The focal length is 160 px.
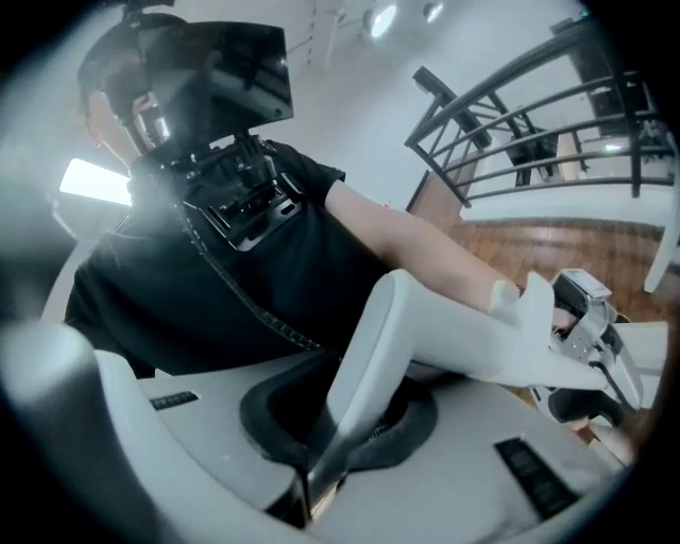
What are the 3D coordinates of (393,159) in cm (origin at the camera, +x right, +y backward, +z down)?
(91.1, -237.7, -186.3)

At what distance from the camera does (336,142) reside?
6.984 feet

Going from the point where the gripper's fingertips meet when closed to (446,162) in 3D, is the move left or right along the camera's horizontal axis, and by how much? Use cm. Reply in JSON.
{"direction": "right", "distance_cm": 97.2}

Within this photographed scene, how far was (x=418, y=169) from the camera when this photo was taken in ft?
8.202

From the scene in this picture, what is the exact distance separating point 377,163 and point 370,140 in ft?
1.340

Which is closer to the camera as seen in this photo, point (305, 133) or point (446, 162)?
point (446, 162)

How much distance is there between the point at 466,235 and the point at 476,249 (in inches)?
8.75

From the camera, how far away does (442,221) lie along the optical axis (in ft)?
5.608

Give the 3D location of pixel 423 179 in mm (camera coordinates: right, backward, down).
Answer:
(1533, -2557, -1655)

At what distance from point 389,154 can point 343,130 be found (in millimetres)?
862

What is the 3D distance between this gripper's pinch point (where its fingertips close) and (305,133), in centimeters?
286.9

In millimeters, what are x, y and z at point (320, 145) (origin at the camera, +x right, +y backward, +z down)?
(-308, -2089, -1884)

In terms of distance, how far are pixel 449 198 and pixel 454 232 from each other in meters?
0.640

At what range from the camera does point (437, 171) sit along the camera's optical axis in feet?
3.713

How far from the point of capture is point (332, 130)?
2058 millimetres

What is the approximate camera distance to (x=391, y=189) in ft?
8.152

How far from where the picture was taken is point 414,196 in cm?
258.1

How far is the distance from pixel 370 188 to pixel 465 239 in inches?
65.84

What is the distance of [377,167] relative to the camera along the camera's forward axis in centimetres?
235.3

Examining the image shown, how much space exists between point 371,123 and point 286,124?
4.576 feet

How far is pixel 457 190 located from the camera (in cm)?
116.4
